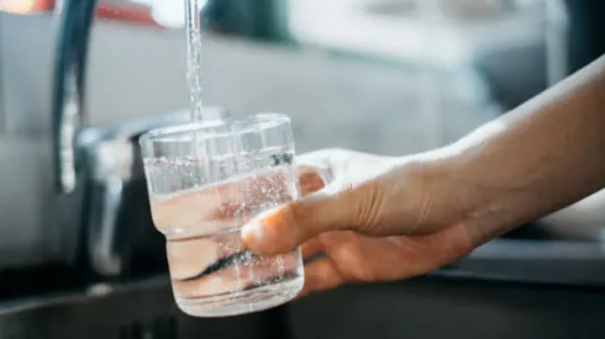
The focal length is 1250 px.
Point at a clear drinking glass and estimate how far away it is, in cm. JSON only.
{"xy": [220, 207], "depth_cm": 61.2}
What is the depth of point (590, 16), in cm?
90.1
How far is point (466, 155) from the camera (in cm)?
70.6
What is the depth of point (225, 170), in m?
0.61
